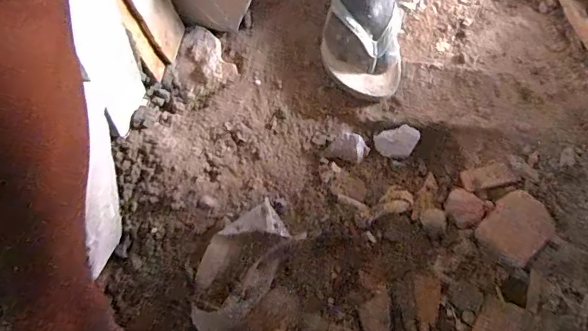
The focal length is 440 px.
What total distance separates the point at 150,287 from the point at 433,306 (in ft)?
1.13

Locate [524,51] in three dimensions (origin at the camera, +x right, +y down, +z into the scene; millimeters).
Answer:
(352, -174, 644)

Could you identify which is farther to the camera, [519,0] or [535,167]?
[519,0]

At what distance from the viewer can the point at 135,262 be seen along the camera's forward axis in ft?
1.87

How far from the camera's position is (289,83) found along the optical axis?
0.65m

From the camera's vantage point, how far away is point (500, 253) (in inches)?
21.80

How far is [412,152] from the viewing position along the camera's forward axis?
60.3cm

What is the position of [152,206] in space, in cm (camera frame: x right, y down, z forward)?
(-17.8, 5.1, 58.8)

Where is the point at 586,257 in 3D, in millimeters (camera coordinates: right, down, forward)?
(369, 116, 543)

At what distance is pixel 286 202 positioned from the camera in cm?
59.5

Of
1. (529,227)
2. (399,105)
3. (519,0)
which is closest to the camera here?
(529,227)

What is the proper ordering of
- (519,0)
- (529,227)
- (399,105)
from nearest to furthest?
(529,227)
(399,105)
(519,0)

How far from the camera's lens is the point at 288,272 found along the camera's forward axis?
56.5 centimetres

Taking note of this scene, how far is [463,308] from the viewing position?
54.2 centimetres

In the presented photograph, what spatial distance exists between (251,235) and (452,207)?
26.5 centimetres

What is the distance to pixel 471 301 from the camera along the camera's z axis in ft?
1.78

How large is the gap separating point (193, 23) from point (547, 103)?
20.77 inches

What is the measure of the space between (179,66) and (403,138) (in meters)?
0.33

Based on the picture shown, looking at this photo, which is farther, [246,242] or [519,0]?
[519,0]

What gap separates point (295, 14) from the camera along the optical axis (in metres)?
0.68

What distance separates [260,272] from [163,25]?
346mm

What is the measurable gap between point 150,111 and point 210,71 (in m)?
0.10
